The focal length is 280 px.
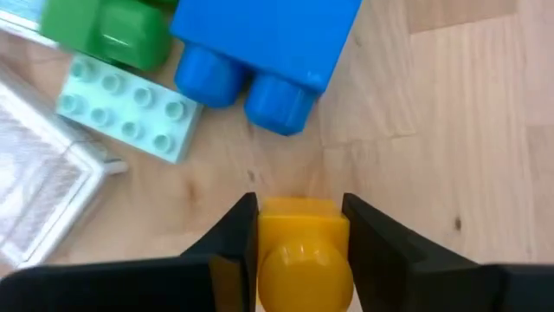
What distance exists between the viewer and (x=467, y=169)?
0.419 feet

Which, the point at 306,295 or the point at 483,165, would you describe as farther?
the point at 483,165

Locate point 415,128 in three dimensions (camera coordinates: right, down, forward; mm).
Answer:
(63, -14, 129)

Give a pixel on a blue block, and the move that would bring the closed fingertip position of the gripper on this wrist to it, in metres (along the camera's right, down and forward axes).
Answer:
[269,53], offset (-0.014, -0.056, -0.010)

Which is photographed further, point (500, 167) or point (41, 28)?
point (500, 167)

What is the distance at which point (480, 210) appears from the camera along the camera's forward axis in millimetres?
128

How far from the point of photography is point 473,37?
0.12 m

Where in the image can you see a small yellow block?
[305, 251]

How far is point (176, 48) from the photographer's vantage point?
5.28 inches

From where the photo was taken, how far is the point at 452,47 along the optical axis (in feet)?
0.41

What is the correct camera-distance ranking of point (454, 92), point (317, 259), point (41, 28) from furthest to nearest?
point (454, 92) > point (41, 28) > point (317, 259)

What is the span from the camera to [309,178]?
0.13m

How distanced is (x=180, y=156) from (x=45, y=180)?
0.06 metres

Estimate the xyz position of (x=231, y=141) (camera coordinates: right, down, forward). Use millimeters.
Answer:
(-23, -8, 136)

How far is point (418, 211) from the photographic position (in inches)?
5.14

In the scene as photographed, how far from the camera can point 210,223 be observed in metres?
0.14

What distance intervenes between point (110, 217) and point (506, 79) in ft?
0.66

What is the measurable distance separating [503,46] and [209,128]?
13.9 centimetres

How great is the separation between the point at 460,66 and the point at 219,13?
4.22 inches
